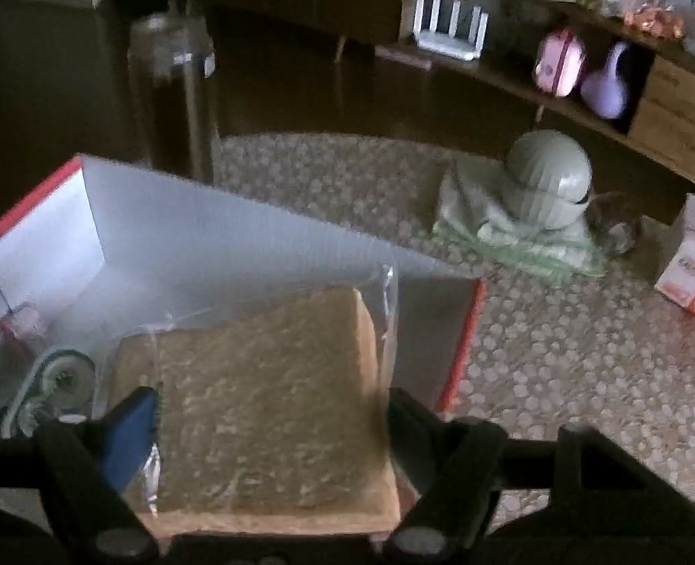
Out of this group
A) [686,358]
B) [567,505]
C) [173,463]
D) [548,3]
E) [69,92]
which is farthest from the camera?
[69,92]

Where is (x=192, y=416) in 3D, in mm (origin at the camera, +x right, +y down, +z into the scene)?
(-42, 37, 130)

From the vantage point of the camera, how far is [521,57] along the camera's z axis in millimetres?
1649

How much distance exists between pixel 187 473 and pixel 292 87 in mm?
1760

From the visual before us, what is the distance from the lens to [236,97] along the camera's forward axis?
164.0 cm

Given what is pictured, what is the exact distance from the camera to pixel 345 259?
0.940 feet

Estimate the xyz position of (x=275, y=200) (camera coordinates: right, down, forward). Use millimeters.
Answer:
(-66, -76, 462)

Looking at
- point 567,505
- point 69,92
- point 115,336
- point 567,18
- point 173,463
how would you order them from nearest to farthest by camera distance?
point 567,505 → point 173,463 → point 115,336 → point 567,18 → point 69,92

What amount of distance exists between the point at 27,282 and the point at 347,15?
5.677 feet

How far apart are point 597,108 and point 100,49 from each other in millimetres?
2086

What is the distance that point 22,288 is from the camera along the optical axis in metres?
0.291

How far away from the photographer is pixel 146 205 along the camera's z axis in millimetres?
317

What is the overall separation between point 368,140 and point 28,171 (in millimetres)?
1294

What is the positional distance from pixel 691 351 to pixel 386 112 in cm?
140.2

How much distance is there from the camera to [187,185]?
29.3 cm

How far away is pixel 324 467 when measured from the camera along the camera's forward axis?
12.0cm

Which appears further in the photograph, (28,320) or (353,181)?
(353,181)

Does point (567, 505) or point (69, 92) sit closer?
point (567, 505)

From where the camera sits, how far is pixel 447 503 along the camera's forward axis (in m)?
0.067

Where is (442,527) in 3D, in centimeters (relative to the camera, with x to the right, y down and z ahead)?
(1.4, 3.2, 6.1)

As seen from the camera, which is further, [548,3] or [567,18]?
[567,18]

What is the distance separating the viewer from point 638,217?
1.489ft

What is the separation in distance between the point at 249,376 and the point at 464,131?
1597mm
